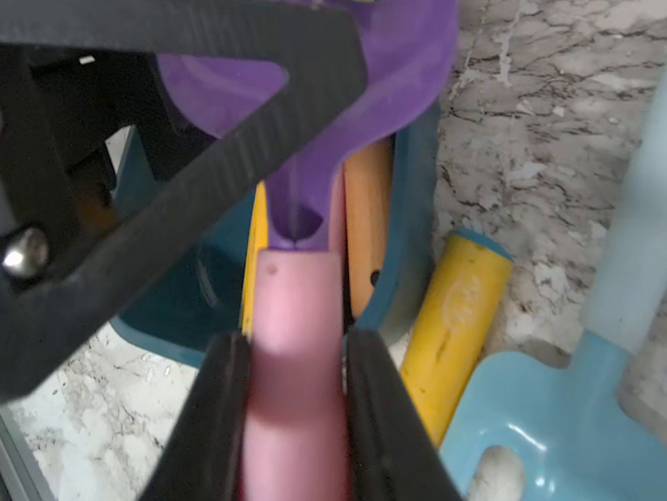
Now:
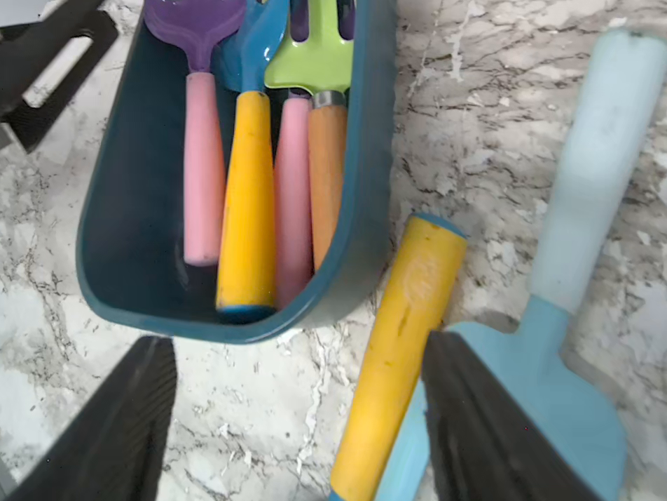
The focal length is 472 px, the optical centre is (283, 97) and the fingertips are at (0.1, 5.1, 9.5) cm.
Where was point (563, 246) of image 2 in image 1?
[624, 278]
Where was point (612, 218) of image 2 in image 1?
out of view
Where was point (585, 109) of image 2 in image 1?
[657, 128]
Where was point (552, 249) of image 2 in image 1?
[611, 280]
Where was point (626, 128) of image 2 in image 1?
out of view
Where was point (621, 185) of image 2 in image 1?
out of view
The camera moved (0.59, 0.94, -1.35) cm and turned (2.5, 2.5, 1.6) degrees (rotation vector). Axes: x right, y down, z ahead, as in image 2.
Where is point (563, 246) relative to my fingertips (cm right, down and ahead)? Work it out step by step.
In image 1: (624, 278)
Lens distortion: small
With the camera's turn undone = (624, 278) rotated by (-2.5, -2.5, -1.6) degrees = (604, 287)
Shift in x = 604 - 563 = 41 px
Pixels from centre = 604 - 283 = 321 px
Depth = (focal length · move right - pixels from centre · move ahead) / shift = (472 · 0.59 - 321 · (-1.35)) / 41 = (278.48 - (-433.35)) / 41 = 711.83 / 41 = 17.4 cm
Right of the camera ≈ 10.4 cm
Down from the camera ≈ 5.1 cm
Offset = (right, down, depth) - fingertips = (10.4, 5.1, 17.4) - (0.1, 5.1, 9.5) = (10.3, 0.0, 7.9) cm
Between the fingers? no
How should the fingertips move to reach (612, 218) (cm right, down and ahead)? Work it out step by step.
In image 1: out of view, so can't triangulate
Estimated depth ≈ 16.8 cm
Right of the camera ≈ 11.7 cm
Down from the camera ≈ 4.0 cm
Offset = (right, down, depth) - fingertips = (11.7, 4.0, 16.8) - (0.1, 5.1, 9.5) = (11.6, -1.1, 7.3) cm
Between the fingers? no
